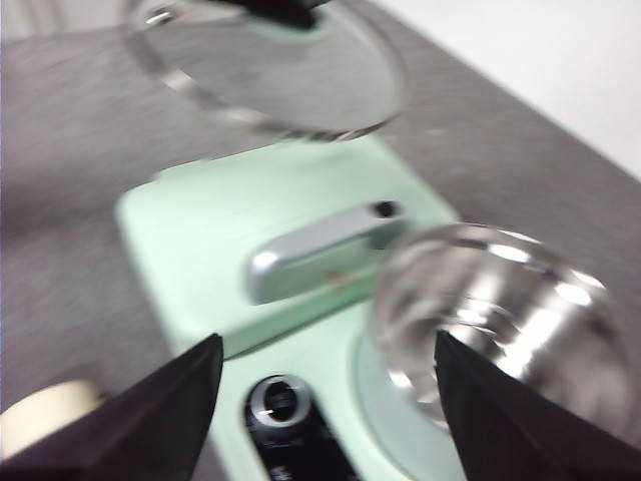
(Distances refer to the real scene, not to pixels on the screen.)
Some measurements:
As the crow flies, point 504,46 to point 1,311 is 76.5 cm.
As the crow flies, point 312,353 to point 304,316 is 2.7 cm.
As the crow flies, point 627,252 to point 178,372 is 57.0 cm.
Measured from the camera, point 178,372 is 9.7 cm away.
For point 504,46 versus point 246,428, closer to the camera is point 246,428.
The camera sees point 1,311 at a depth of 38.2 cm.
Seen from the camera, point 312,353 lies at a depth of 33.1 cm.
The depth of point 304,316 is 33.6 cm.
